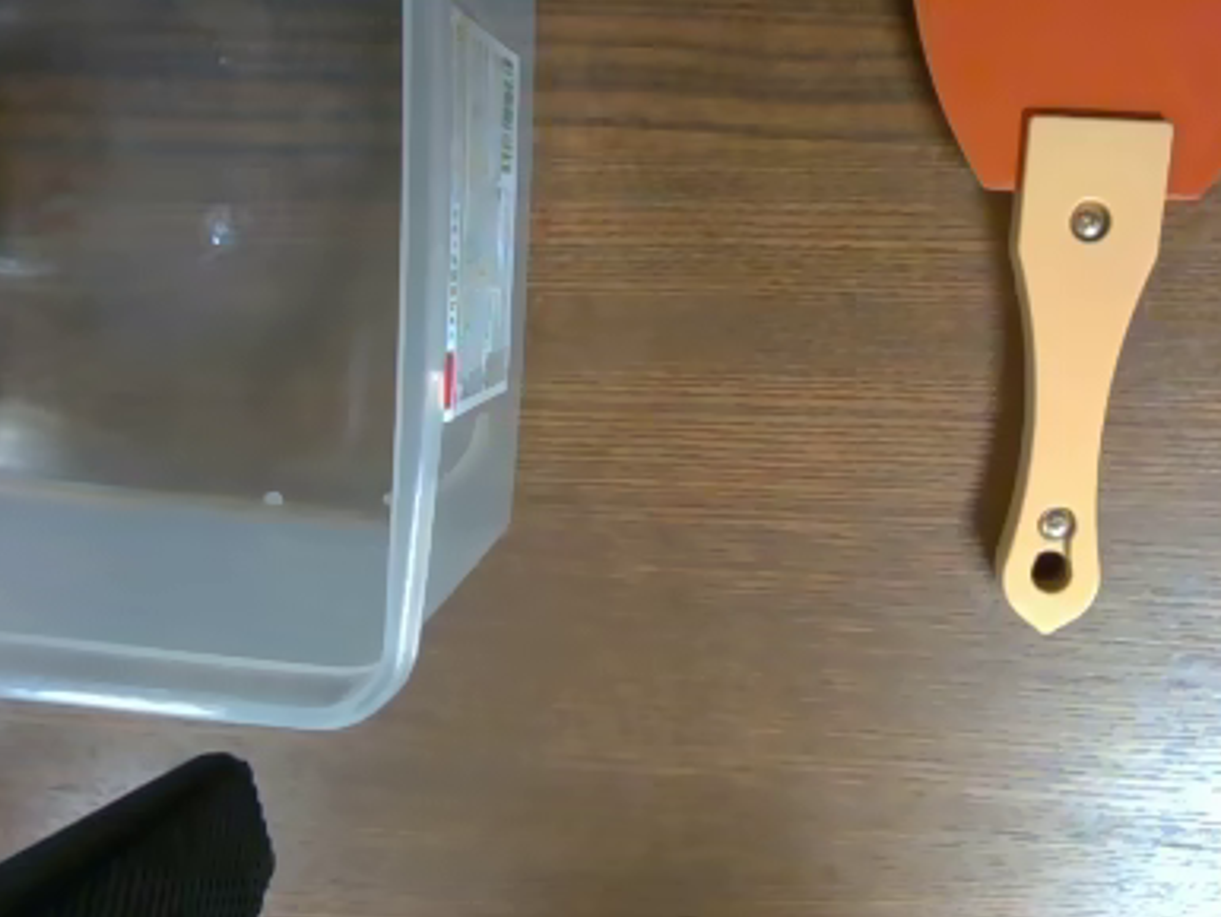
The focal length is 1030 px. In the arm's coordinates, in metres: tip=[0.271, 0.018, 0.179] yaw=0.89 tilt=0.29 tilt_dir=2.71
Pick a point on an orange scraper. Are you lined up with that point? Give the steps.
Orange scraper: pixel (1117, 1)
Where the gripper would land: (801, 457)
Offset right in the picture ≈ 0.075 m
Offset up in the picture ≈ 0.114 m
Picture right, in the arm's axes = (cos(yaw), sin(yaw)) = (cos(0.89), sin(0.89)) = (0.629, 0.777)
Picture up, in the arm's axes = (-sin(yaw), cos(yaw)) = (-0.777, 0.629)
Move = offset right * picture right + offset up * picture up = 0.075 * (0.629, 0.777) + 0.114 * (-0.777, 0.629) = (-0.041, 0.130) m
Target = tip + move = (0.271, 0.018) + (-0.041, 0.130) = (0.230, 0.148) m
Length of the move = sqrt((-0.041)^2 + 0.130^2) = 0.136 m
Lined up (within 0.02 m)? 0.136 >= 0.02, so no
